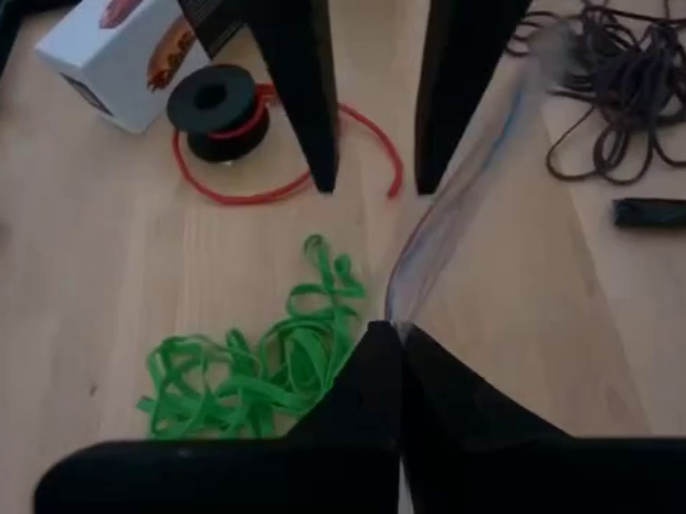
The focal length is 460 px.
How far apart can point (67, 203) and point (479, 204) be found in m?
0.310

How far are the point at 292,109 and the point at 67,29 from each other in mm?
338

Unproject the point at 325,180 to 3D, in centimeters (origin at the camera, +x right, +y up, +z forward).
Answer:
(-0.4, 1.8, 10.7)

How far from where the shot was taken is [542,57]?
0.331 meters

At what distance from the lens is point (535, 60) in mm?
332

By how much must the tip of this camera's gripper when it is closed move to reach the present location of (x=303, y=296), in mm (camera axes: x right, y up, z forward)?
(-38, -4, 179)

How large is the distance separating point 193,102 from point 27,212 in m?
0.164

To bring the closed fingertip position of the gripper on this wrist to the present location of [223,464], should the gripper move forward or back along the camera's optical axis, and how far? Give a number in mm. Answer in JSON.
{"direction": "back", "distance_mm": 73}

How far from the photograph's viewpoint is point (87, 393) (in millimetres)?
290

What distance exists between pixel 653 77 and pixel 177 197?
32.9cm

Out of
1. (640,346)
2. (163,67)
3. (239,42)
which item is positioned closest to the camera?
(640,346)

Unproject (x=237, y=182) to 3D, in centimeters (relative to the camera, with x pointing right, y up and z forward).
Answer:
(-7.6, 5.4, 34.0)

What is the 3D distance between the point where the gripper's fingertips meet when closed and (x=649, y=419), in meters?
0.186

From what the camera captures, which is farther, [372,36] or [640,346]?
[372,36]

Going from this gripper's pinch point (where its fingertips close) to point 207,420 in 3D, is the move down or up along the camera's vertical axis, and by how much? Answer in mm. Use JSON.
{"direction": "down", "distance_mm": 69}

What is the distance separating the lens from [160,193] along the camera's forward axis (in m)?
0.350

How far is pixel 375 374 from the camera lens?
0.251 ft

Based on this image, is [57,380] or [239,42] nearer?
[57,380]

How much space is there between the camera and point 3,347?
319 millimetres

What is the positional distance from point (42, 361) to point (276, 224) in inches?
6.99

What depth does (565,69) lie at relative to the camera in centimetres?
32.1

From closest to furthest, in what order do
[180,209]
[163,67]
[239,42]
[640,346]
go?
[640,346], [180,209], [163,67], [239,42]

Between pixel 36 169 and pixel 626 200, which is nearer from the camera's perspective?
pixel 626 200

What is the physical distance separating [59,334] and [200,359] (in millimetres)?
111

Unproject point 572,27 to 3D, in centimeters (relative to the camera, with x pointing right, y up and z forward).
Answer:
(16.9, 16.9, 33.3)

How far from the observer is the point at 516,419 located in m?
0.062

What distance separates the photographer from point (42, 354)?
0.310 meters
